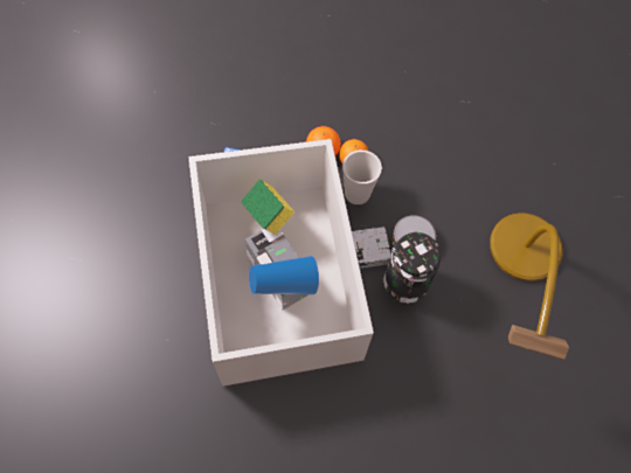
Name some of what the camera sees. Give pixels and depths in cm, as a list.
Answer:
- jar [411,266]: 121.6 cm
- cup [361,172]: 141.5 cm
- box [371,247]: 136.1 cm

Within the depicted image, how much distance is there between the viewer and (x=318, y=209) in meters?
1.42

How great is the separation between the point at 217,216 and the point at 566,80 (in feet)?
2.85

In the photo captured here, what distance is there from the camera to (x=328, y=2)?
5.447 ft

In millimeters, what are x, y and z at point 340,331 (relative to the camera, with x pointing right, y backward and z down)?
(48, -1313, 178)

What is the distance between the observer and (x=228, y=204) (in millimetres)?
1419

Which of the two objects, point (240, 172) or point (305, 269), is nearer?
point (305, 269)

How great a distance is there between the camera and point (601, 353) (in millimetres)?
1310

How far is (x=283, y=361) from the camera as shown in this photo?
119.4 cm

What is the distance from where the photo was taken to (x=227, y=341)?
1299 millimetres

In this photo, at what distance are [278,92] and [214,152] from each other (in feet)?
0.67

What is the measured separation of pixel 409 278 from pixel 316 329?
21.2 centimetres

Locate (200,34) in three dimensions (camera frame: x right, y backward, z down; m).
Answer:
(-0.263, -1.605, -0.464)

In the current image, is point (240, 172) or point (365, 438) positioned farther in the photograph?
point (240, 172)

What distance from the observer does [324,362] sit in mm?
1254

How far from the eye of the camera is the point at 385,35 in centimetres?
162.4

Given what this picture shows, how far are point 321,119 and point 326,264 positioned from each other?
0.34m
